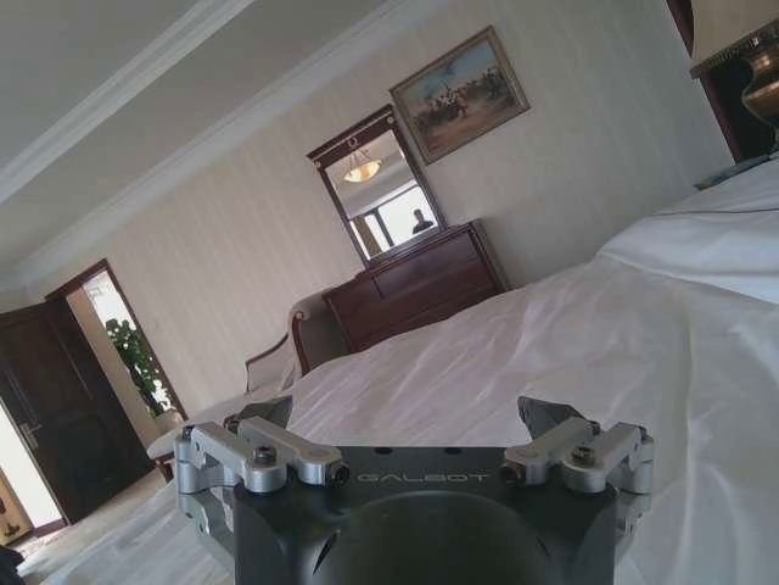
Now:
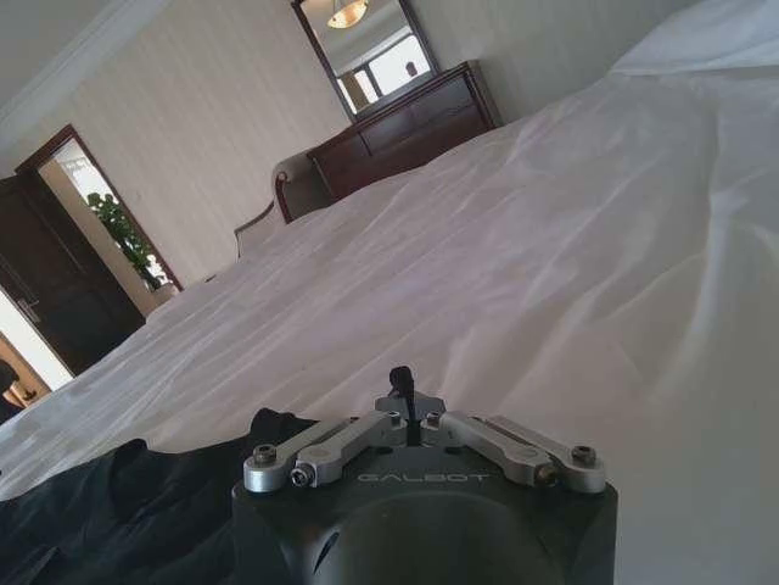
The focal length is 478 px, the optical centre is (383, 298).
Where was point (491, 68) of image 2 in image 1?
[493, 227]
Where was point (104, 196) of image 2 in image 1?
[121, 322]
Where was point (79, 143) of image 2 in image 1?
[110, 275]
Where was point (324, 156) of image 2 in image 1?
[338, 297]
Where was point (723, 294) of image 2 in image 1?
[699, 524]
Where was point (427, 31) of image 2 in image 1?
[434, 191]
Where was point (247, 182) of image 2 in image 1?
[262, 315]
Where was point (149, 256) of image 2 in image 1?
[155, 381]
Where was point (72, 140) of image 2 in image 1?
[104, 272]
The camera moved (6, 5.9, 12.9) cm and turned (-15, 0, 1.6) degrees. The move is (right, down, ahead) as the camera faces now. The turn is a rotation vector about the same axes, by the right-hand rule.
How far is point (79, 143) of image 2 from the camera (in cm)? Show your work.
Match in image 1: (110, 275)
Lens distortion: small
Corrected for the turn = (110, 275) rotated by (15, 0, -1.6) degrees = (95, 153)
Disparity in x = 95 - 79 = 16 px
Pixels from centre = 95 - 383 = -288 px
Depth = (focal length * move right - pixels from centre * move ahead) / disparity = (478 * 6 - (-288) * 12.9) / 16 = (2868 - (-3715.2)) / 16 = 6583.2 / 16 = 411.4 cm
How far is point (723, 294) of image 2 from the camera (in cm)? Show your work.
Match in image 1: (699, 524)
Lens distortion: small
Corrected for the turn = (699, 524) rotated by (15, 0, -1.6) degrees = (678, 377)
Disparity in y = 377 - 294 = 83 px
Pixels from centre = 377 - 298 = 79 px
Depth = (focal length * move down - pixels from centre * move ahead) / disparity = (478 * 5.9 - 79 * 12.9) / 83 = (2820.2 - 1019.1) / 83 = 1801.1 / 83 = 21.7 cm
